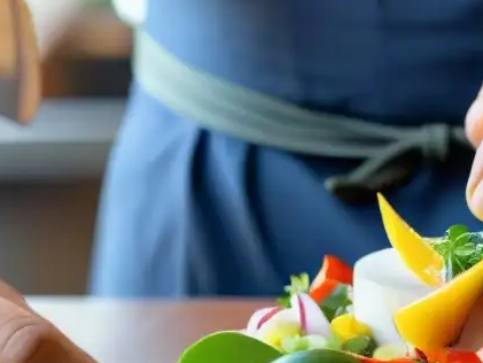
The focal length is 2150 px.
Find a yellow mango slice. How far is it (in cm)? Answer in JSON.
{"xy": [448, 306], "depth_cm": 77.6}
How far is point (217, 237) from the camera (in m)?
1.12
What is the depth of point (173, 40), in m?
1.10
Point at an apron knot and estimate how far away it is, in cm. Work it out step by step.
Location: (397, 161)
Edges: (334, 194), (462, 126)
Span in the image = sqrt((462 - 334)^2 + (194 - 126)^2) = 145 px
True span ≈ 7.1 cm
Depth = focal length * true span / span in the image = 2150 * 7.1 / 145 = 105.3 cm
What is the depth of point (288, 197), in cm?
108.1
